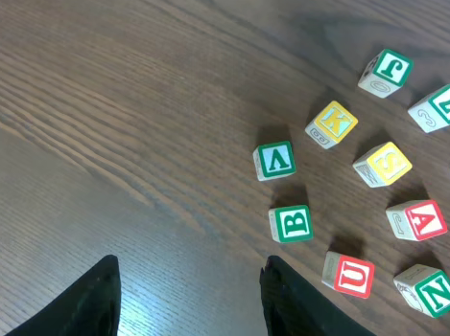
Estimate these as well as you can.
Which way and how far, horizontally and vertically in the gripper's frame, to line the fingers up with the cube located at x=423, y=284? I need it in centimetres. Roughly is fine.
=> Right 20 cm / down 13 cm.
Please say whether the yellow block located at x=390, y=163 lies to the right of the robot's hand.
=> Yep.
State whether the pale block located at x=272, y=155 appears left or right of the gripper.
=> Right.
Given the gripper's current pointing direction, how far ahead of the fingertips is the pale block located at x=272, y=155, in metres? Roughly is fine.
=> 0.19 m.
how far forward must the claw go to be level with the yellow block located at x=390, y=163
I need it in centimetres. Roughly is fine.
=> 18 cm.
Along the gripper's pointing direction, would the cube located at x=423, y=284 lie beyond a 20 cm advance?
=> Nope.
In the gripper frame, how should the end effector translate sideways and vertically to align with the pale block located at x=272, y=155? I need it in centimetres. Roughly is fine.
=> Right 8 cm / down 5 cm.
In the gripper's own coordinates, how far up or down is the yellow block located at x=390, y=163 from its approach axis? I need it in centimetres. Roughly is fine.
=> Down 5 cm.
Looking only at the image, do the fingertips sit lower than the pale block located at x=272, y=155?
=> Yep.
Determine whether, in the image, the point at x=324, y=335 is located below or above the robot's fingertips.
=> Below.
